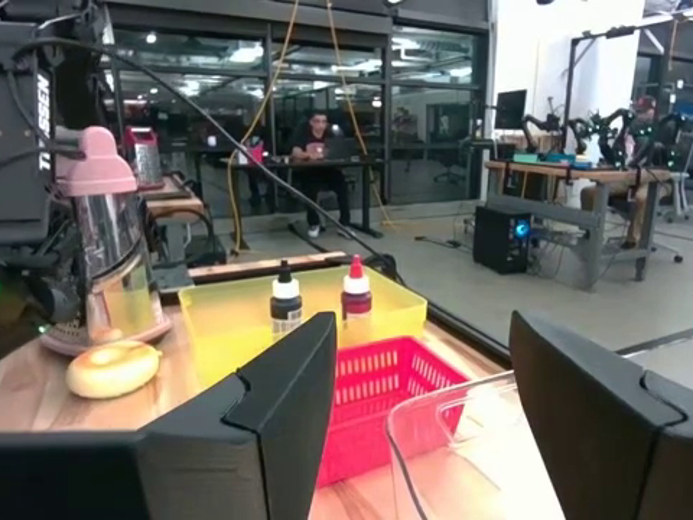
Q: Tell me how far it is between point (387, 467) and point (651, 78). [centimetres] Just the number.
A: 554.7
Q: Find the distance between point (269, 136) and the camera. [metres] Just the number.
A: 4.535
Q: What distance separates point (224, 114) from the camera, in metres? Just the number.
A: 4.430
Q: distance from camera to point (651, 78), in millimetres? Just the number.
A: 4480
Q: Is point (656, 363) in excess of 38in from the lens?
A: yep
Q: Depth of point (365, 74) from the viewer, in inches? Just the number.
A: 184.3
